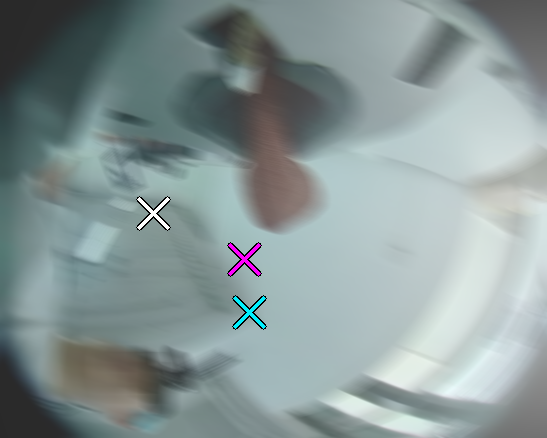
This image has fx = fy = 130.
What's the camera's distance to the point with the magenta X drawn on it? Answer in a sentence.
The depth at the point with the magenta X drawn on it is 1269 millimeters.
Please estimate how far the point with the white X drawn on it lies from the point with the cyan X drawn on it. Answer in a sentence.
The straight-line distance between the point with the white X drawn on it and the point with the cyan X drawn on it is 3964 millimeters.
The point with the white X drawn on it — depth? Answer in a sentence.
In this image, the depth of the point with the white X drawn on it is roughly 3061 millimeters.
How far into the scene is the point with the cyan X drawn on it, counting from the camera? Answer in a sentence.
The point with the cyan X drawn on it has a depth from the camera of 1189 millimeters.
